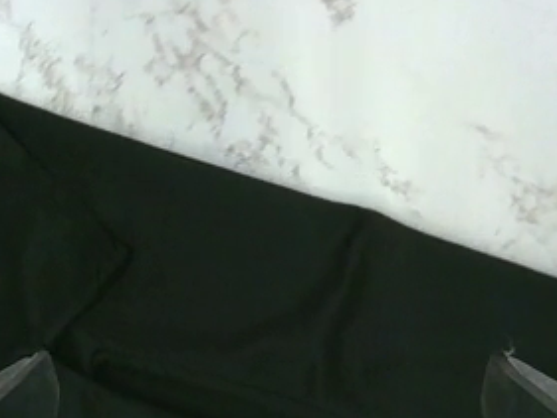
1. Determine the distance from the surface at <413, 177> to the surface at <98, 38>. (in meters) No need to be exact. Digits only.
0.21
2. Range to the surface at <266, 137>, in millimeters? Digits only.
445
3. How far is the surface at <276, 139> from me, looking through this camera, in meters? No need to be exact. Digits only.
0.44
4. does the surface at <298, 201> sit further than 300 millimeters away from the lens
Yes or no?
Yes
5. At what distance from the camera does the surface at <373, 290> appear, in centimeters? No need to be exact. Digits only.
41
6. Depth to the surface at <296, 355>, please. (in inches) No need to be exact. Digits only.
16
